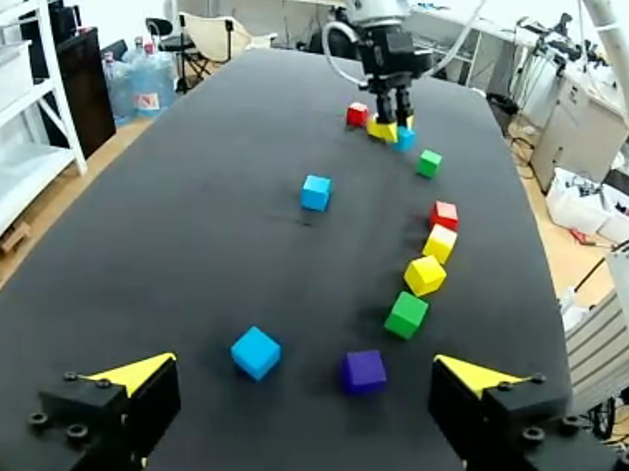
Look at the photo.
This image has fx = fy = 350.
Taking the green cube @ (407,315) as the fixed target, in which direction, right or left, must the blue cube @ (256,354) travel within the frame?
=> right
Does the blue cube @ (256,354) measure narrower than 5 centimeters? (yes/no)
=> yes
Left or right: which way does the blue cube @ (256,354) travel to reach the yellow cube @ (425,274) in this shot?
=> right
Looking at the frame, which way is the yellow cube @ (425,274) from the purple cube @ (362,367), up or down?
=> up
